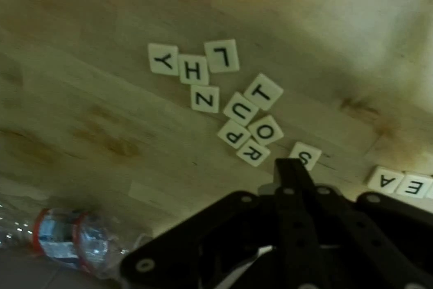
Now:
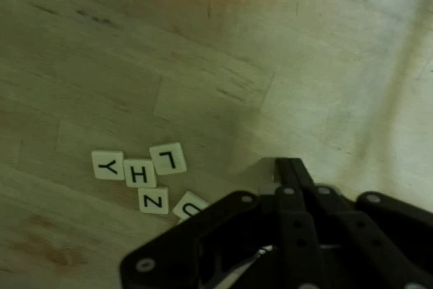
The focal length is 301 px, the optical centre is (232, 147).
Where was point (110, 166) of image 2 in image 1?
[166, 60]
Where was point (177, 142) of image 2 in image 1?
[232, 38]
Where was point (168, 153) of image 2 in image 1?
[223, 50]
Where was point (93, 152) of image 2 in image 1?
[149, 44]
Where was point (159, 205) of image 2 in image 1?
[210, 104]
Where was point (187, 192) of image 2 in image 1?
[237, 93]
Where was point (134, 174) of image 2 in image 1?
[188, 69]
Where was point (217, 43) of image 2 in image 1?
out of view
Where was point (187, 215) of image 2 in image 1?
[238, 117]
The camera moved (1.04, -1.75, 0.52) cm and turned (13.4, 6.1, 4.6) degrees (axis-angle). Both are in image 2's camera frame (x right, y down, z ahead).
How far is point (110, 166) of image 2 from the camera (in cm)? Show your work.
Match in image 1: (166, 60)
Lens distortion: small
With the camera's turn undone = (166, 60) rotated by (-13.4, -6.1, -4.6) degrees = (131, 138)
Shift in y = 138 - 166 = -28 px
Pixels from centre = 138 - 147 = -9 px
Depth = (focal length * move down - pixels from centre * move ahead) / shift = (301 * (-1.75) - (-9) * 0.52) / (-28) = (-526.75 - (-4.68)) / (-28) = -522.07 / (-28) = 18.6 cm
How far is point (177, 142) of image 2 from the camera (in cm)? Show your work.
Match in image 1: (232, 38)
Lens distortion: small
With the camera's turn undone = (232, 38) rotated by (-13.4, -6.1, -4.6) degrees = (195, 114)
Shift in y = 114 - 142 = -28 px
Pixels from centre = 114 - 147 = -33 px
Depth = (focal length * move down - pixels from centre * move ahead) / shift = (301 * (-1.75) - (-33) * 0.52) / (-28) = (-526.75 - (-17.16)) / (-28) = -509.59 / (-28) = 18.2 cm
